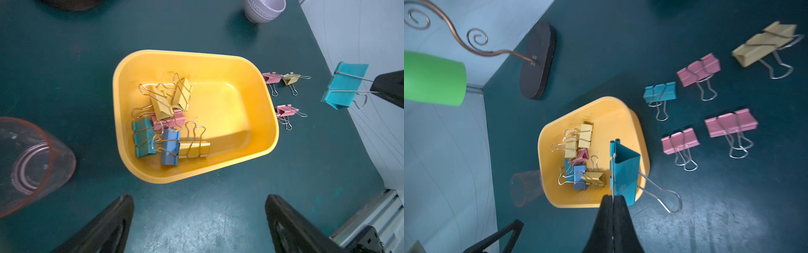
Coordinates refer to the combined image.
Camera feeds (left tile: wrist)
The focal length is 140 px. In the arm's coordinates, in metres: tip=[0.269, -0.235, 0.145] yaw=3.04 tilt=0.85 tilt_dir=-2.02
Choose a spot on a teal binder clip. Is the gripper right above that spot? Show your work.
Teal binder clip: pixel (344, 85)
Going straight down, the gripper lands at: (167, 185)
Gap right in the image ≈ 0.177 m
Gap up in the image ≈ 0.110 m
Image right, in the arm's axes = (cos(yaw), sin(yaw)) = (cos(3.04), sin(3.04)) = (-0.995, 0.101)
Image up, in the arm's axes = (-sin(yaw), cos(yaw)) = (-0.101, -0.995)
Move = gap right × image right + gap up × image up = 0.177 × (-0.995, 0.101) + 0.110 × (-0.101, -0.995) = (-0.187, -0.092) m
Goal = tip + move = (0.269, -0.235) + (-0.187, -0.092) = (0.082, -0.327) m
Distance to move = √((-0.187)² + (-0.092)²) = 0.208 m
Lined up (within 0.02 m)? 0.208 ≥ 0.02, so no
